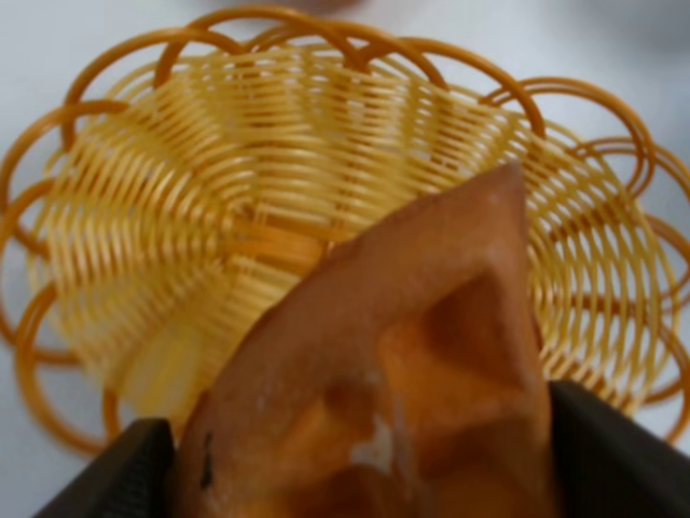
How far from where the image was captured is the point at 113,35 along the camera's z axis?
17.8 cm

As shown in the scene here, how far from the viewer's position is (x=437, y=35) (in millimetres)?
196

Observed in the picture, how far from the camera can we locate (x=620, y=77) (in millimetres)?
206

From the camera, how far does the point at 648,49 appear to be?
0.681ft

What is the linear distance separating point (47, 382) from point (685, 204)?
0.635 ft

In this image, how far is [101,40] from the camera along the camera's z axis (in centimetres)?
17.7

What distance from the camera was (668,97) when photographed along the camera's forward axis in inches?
8.23

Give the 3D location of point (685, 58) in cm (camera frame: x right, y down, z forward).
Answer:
(10.8, -6.2, 21.0)

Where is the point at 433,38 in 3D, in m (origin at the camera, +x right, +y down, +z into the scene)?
(0.027, -0.064, 0.196)

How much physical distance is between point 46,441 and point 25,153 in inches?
2.94

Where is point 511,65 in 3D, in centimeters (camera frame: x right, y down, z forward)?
(5.1, -5.8, 20.0)

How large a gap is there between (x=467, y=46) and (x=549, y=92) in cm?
2.8

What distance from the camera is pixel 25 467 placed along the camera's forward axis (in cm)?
16.6

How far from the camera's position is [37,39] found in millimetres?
175

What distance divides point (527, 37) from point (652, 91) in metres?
0.044

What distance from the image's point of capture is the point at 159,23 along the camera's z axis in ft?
0.591
